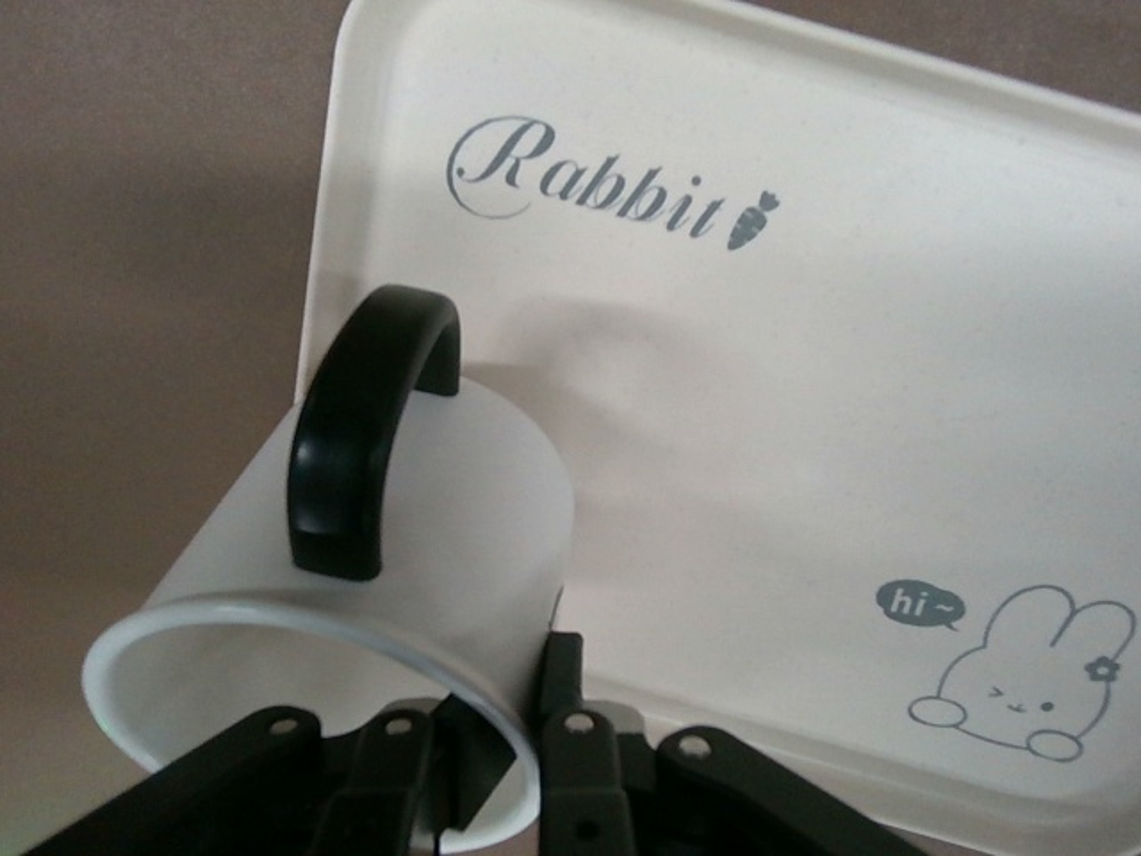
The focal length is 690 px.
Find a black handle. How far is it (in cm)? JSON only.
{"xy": [398, 343], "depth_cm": 11.7}
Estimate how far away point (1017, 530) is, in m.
0.202
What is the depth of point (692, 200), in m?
0.179
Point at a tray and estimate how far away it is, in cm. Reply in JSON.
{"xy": [803, 277], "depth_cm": 18.3}
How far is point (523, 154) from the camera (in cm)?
17.9
